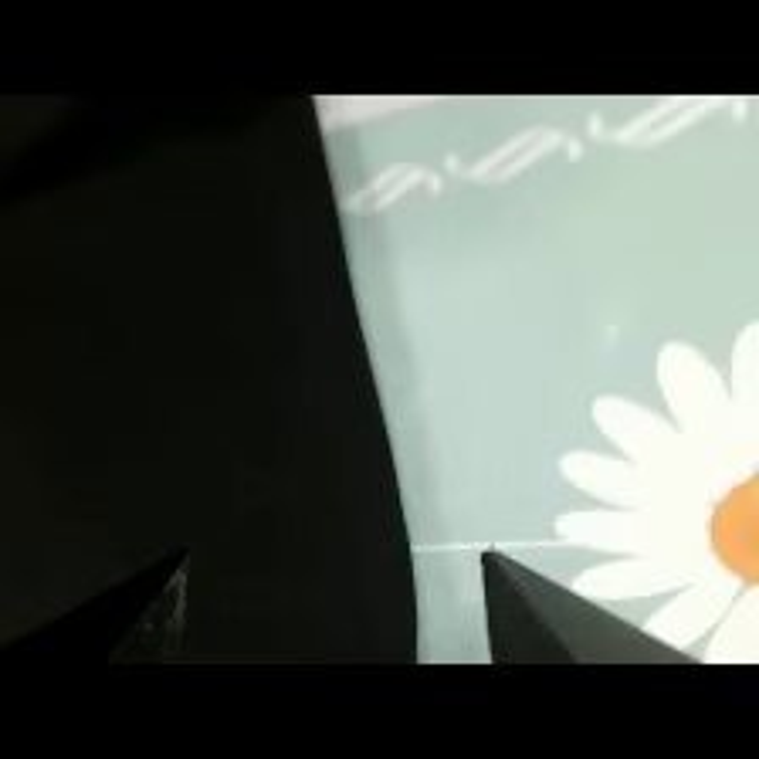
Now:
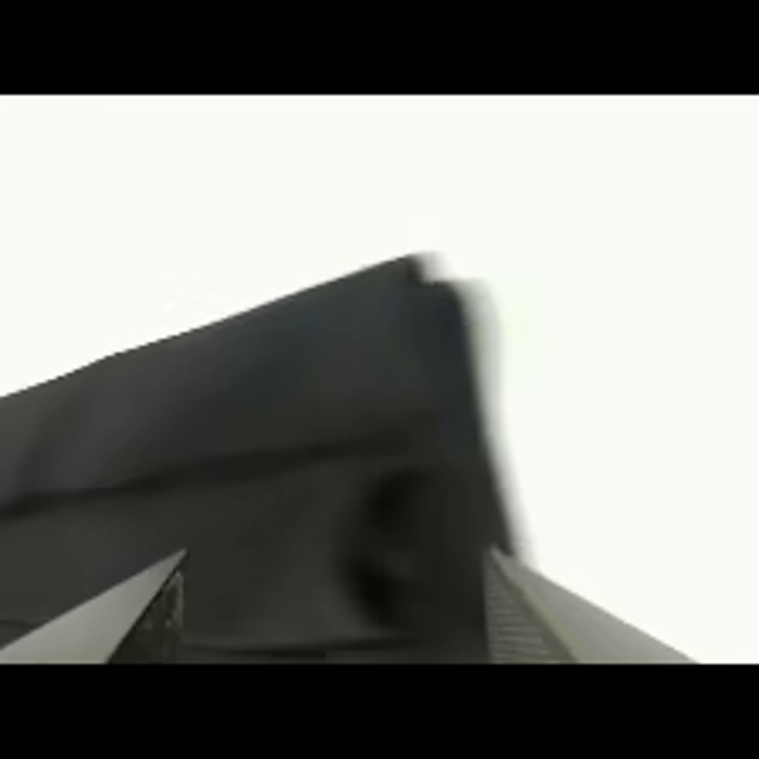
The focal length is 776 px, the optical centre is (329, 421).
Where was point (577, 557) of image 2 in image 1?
out of view
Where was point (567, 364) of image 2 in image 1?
out of view
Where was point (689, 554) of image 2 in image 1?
out of view
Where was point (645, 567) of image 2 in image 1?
out of view
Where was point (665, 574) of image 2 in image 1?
out of view
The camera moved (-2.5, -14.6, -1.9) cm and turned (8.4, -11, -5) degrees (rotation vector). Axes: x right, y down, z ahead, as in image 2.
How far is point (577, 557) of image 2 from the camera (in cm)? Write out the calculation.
Same point in image 1: out of view, so can't triangulate
Estimated depth ≈ 22.7 cm
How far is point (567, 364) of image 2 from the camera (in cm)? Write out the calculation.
Same point in image 1: out of view, so can't triangulate
Estimated depth ≈ 21.1 cm
